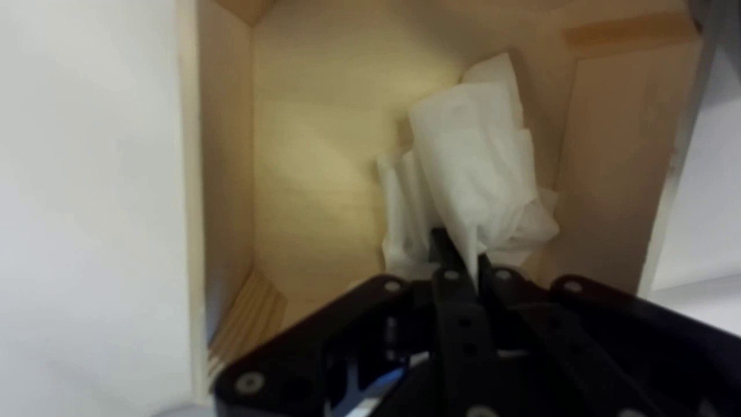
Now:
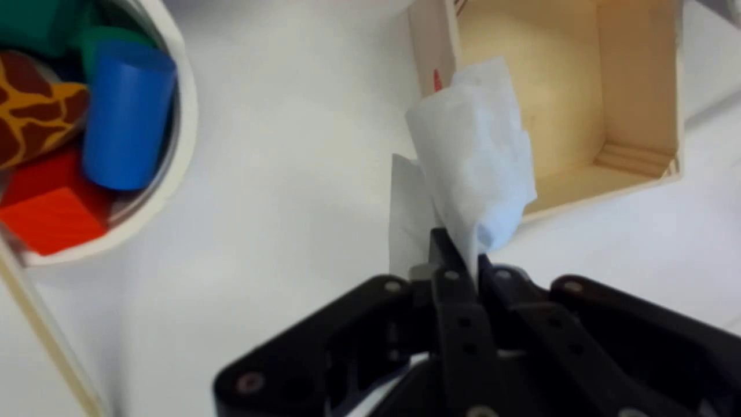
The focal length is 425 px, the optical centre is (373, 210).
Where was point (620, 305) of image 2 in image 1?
on the gripper
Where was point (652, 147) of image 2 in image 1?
hidden
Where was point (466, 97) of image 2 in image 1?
moved
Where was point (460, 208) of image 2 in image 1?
moved
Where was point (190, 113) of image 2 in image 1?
out of view
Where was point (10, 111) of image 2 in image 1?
out of view
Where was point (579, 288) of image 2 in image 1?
on the gripper
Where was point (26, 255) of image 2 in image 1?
out of view
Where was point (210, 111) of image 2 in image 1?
out of view
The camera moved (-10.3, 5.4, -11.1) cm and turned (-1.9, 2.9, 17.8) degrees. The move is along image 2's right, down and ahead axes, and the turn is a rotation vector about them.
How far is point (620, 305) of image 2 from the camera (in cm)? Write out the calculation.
Match in image 1: it moves with the camera, so can't triangulate
Estimated depth ≈ 11.1 cm
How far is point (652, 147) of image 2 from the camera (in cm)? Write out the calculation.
Match in image 1: hidden, so can't triangulate
Estimated depth ≈ 26.3 cm
